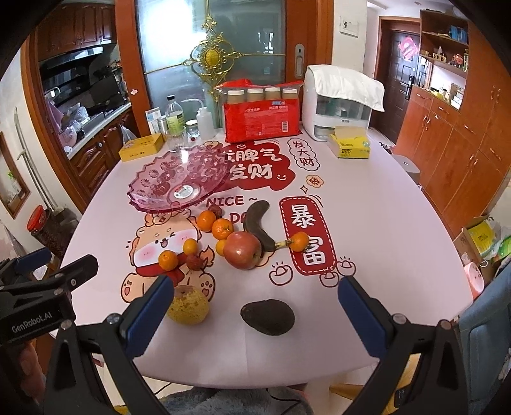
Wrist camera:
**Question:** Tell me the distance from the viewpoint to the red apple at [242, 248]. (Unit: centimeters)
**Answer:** Maybe 31.7 centimeters.

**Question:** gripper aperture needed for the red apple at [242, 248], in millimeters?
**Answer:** About 64 millimeters across.

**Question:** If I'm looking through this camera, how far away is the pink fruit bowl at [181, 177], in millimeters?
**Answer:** It's 535 millimeters away.

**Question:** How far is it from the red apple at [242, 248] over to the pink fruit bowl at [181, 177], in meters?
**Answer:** 0.338 meters or so.

